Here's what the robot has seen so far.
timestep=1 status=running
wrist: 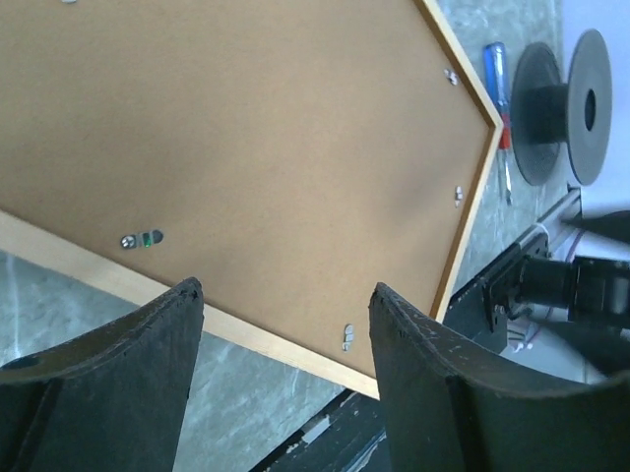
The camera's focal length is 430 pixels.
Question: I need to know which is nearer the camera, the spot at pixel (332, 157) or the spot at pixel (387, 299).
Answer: the spot at pixel (387, 299)

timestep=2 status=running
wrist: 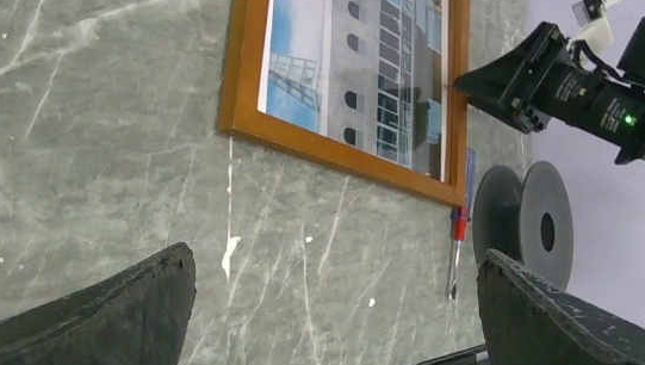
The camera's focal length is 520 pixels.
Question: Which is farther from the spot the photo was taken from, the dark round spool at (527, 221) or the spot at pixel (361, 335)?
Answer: the dark round spool at (527, 221)

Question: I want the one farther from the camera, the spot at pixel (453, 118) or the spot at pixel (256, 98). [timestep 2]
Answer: the spot at pixel (453, 118)

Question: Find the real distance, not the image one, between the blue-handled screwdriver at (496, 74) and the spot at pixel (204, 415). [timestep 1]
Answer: 18.3 inches

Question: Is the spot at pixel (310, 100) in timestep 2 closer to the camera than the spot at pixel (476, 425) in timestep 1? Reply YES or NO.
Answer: NO

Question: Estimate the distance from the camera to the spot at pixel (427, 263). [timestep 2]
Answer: 23.1 inches

